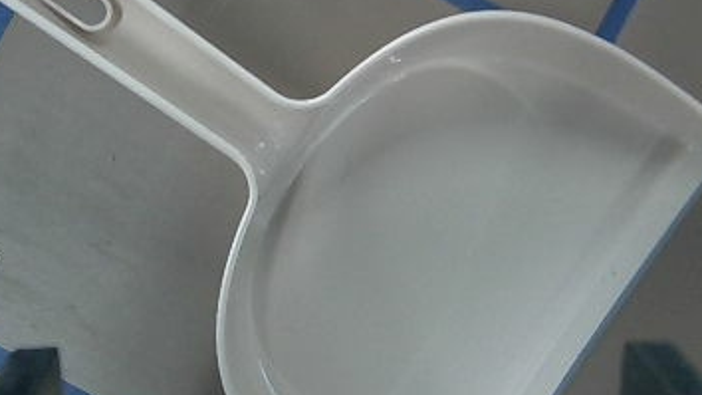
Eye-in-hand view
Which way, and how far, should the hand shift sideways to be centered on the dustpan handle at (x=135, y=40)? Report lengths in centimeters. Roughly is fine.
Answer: left: 7cm
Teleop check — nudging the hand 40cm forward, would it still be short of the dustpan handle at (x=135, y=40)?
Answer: no
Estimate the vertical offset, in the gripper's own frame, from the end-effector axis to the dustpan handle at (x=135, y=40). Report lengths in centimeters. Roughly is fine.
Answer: up: 3cm
